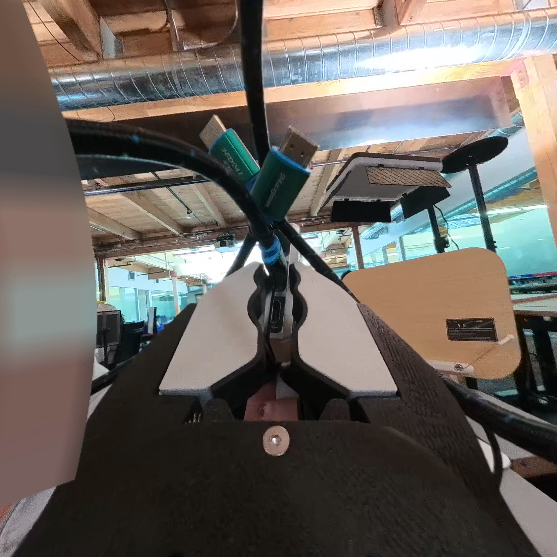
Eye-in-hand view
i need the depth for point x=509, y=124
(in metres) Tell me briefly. 2.21 m, roughly.
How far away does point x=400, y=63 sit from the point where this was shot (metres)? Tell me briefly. About 1.70 m.
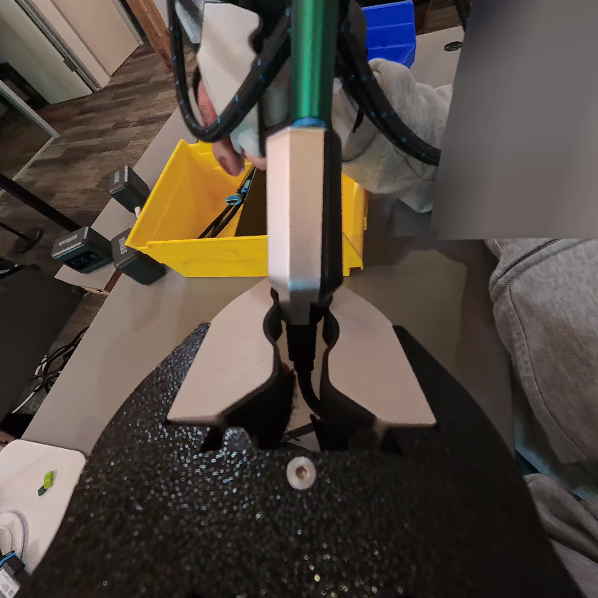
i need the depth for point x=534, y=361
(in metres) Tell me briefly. 0.18 m, roughly.
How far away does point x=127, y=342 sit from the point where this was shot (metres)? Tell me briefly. About 0.38 m.
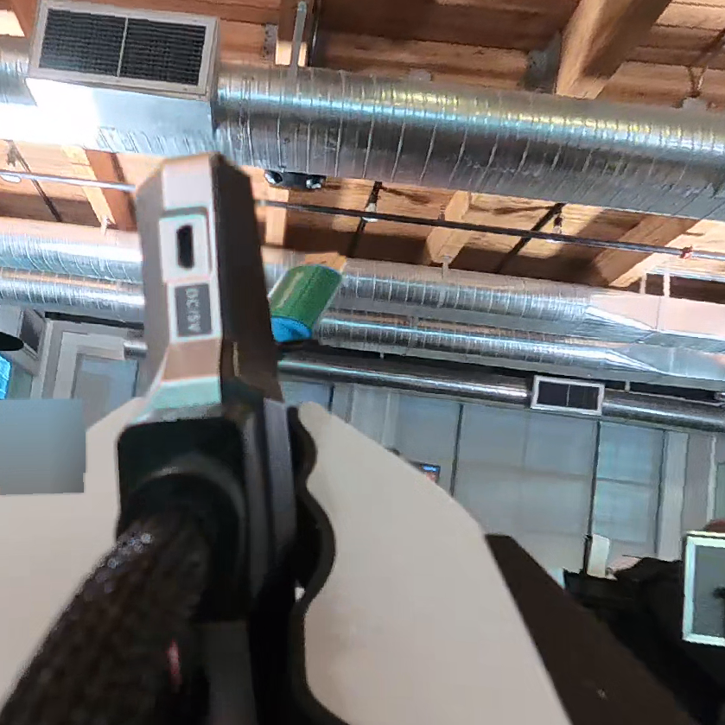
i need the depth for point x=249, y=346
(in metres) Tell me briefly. 0.10 m, roughly.
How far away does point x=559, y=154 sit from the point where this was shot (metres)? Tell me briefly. About 3.01 m.
